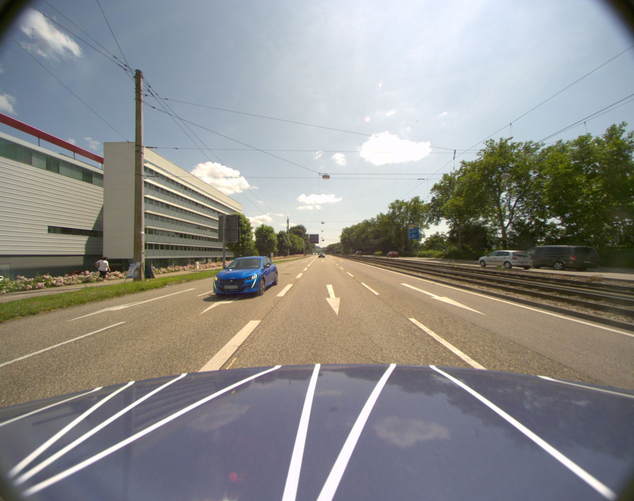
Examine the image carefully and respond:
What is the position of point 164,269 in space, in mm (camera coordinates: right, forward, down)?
(-13610, 19681, 1473)

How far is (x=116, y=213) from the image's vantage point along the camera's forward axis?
4716 centimetres

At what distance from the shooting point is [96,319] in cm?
626

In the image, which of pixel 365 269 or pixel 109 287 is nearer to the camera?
pixel 109 287

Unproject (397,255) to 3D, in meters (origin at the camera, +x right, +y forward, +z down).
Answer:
(18.07, 50.82, 0.65)

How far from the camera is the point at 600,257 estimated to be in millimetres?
14417

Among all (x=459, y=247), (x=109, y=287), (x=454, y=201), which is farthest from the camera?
(x=459, y=247)

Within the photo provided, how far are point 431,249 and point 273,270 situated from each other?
49.7 m

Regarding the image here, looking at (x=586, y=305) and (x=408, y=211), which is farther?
(x=408, y=211)

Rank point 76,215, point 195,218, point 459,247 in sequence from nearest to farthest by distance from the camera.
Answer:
point 459,247 → point 76,215 → point 195,218

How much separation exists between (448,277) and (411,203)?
55.4 metres

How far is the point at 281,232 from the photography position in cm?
5945

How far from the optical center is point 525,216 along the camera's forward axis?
26890 mm

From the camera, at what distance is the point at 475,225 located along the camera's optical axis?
37790 millimetres

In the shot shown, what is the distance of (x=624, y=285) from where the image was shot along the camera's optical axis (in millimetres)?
9349

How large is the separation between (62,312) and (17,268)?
5793 cm

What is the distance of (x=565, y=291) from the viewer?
825 centimetres

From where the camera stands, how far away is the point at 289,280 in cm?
1330

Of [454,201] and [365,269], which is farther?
[454,201]

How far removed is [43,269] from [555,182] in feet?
274

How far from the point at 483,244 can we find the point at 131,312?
44676mm

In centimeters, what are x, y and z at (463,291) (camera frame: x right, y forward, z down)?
(563, 863, 151)

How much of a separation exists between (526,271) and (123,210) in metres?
64.9
